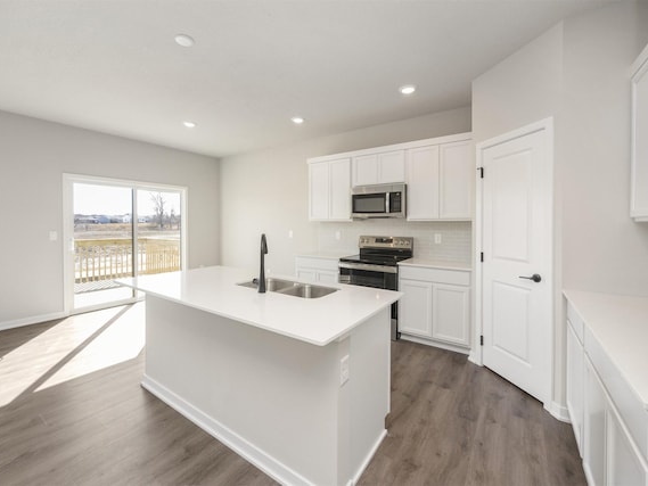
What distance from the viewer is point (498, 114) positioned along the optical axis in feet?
8.84

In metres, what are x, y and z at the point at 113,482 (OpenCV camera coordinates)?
(-1.12, 1.27, 1.59)

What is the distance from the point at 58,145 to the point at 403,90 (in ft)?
15.2

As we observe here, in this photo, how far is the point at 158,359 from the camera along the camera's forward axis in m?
2.39

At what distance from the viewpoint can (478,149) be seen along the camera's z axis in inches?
114

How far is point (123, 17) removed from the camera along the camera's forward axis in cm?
203

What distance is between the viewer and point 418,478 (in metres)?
1.63

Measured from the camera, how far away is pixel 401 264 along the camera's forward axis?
11.5 feet

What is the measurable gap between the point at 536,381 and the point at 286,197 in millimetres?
4241

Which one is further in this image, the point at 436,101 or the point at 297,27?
the point at 436,101

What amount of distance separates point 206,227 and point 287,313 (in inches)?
206

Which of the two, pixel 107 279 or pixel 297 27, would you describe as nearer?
pixel 297 27

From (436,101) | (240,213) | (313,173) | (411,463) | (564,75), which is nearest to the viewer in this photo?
(411,463)

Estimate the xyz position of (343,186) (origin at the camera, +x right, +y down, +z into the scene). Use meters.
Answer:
(0.27, -0.81, 4.31)

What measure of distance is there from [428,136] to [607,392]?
335 cm

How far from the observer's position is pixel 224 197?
6361mm

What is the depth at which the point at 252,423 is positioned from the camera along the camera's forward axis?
5.84ft

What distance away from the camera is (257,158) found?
18.8ft

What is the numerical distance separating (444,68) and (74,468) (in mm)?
3959

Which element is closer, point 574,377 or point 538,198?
point 574,377

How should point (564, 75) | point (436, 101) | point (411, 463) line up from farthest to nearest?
point (436, 101)
point (564, 75)
point (411, 463)

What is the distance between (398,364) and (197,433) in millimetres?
1857

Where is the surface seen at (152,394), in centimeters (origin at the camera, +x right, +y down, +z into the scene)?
(-139, 122, 242)
